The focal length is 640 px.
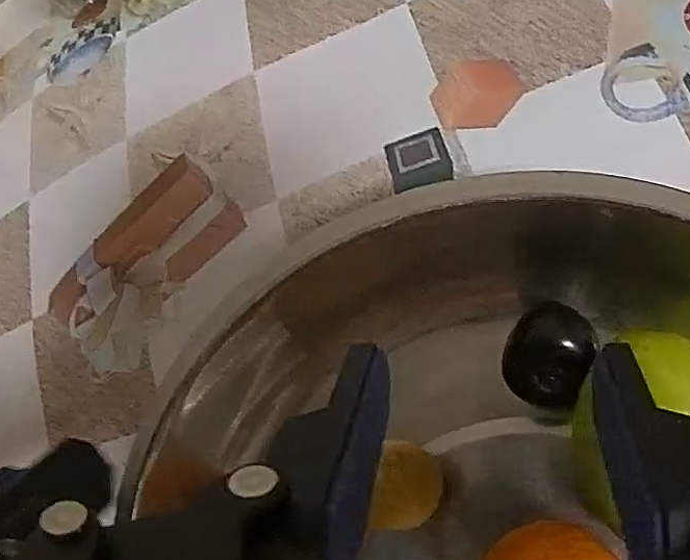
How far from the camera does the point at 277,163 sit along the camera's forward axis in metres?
0.23

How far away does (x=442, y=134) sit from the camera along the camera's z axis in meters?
0.20

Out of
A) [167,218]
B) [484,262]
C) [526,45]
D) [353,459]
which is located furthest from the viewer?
[167,218]

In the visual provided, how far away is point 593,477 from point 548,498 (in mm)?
25

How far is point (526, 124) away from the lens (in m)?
0.19

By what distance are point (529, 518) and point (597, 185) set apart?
0.301 ft

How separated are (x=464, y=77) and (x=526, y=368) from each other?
0.10 m

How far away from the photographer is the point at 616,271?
0.512 ft

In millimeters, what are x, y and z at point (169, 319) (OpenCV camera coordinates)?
(-65, 15, 227)

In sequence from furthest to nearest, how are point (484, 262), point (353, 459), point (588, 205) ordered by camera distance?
1. point (484, 262)
2. point (588, 205)
3. point (353, 459)

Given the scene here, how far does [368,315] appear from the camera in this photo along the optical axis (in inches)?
7.21

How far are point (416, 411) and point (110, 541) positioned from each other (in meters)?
0.11

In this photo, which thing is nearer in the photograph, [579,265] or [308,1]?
[579,265]

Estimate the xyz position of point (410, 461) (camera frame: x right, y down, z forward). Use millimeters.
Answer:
(15, 47, 161)

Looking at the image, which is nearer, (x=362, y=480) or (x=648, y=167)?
(x=362, y=480)

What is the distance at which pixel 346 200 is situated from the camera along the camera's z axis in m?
0.21

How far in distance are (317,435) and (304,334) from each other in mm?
89

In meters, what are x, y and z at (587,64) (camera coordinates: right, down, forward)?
(0.077, -0.070, 0.187)

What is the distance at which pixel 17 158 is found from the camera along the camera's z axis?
29.5 cm

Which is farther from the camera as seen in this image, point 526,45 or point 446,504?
point 526,45

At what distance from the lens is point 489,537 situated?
0.539 ft

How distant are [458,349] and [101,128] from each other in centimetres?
19.2

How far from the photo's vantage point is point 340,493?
0.08m
